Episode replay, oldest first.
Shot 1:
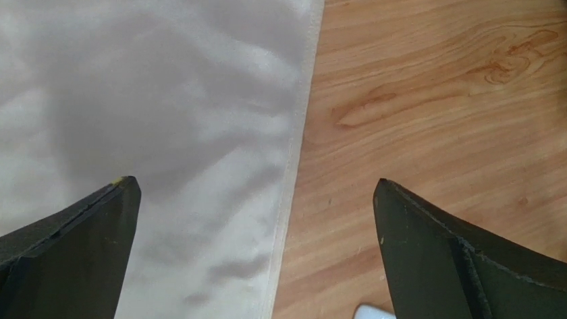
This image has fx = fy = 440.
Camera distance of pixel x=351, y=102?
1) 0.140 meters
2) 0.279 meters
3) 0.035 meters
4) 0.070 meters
2) 0.279 meters
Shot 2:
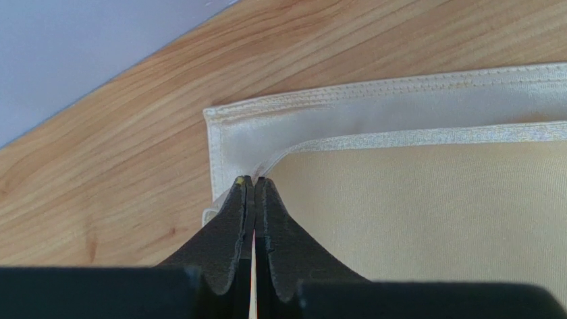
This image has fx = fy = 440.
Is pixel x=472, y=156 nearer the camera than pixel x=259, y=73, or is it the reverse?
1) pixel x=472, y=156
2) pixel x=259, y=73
1) pixel x=472, y=156
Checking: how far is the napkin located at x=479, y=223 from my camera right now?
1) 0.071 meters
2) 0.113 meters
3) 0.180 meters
3) 0.180 meters
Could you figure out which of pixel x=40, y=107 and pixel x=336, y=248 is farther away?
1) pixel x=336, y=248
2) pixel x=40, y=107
2) pixel x=40, y=107
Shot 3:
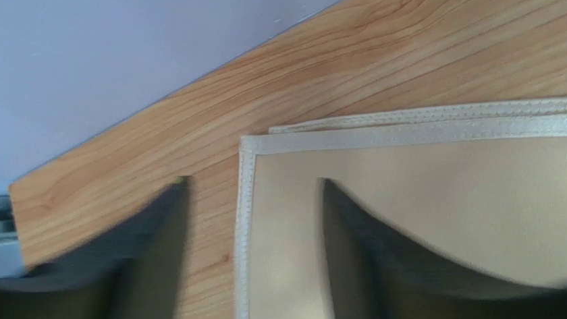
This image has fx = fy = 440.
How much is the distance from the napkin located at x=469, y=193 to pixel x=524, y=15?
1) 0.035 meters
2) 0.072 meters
2) 0.072 meters
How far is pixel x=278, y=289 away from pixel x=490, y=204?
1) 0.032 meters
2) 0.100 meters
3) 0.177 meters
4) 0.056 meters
2) 0.100 meters
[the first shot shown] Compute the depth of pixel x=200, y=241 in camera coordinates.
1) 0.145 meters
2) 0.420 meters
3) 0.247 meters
3) 0.247 meters
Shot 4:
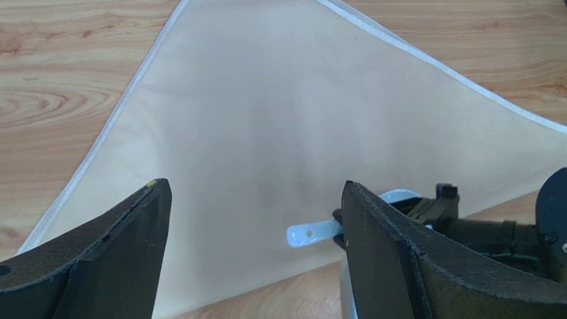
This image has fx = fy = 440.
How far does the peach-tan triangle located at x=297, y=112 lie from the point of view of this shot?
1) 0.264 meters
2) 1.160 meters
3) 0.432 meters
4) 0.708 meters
3) 0.432 meters
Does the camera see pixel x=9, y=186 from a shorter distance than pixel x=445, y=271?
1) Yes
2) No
2) No
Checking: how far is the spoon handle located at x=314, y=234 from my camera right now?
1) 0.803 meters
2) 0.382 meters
2) 0.382 meters
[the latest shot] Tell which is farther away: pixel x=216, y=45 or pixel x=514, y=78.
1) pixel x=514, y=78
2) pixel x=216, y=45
1) pixel x=514, y=78
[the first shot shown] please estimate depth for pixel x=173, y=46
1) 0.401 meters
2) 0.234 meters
2) 0.234 meters
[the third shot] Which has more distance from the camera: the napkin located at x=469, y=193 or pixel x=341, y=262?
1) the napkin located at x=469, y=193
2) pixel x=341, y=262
1) the napkin located at x=469, y=193
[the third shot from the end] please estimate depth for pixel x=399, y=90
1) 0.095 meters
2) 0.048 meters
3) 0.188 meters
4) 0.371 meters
3) 0.188 meters
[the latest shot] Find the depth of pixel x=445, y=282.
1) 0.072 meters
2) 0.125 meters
1) 0.072 meters
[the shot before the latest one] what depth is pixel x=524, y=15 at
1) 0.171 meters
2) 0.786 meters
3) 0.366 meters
1) 0.171 meters
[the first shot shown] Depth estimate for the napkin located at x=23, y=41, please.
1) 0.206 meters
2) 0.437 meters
1) 0.206 meters
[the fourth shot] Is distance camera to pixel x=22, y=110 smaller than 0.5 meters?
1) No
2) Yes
2) Yes
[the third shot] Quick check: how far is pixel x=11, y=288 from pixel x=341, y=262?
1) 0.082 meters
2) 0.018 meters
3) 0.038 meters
1) 0.082 meters
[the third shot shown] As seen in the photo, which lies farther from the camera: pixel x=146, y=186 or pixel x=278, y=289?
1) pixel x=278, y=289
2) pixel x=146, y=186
2) pixel x=146, y=186
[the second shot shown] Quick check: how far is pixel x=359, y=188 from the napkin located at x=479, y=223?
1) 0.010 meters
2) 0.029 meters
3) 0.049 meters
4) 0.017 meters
3) 0.049 meters
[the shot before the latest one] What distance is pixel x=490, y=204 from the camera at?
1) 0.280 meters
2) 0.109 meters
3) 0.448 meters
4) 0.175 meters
4) 0.175 meters
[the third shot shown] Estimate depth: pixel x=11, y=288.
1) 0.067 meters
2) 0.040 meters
2) 0.040 meters
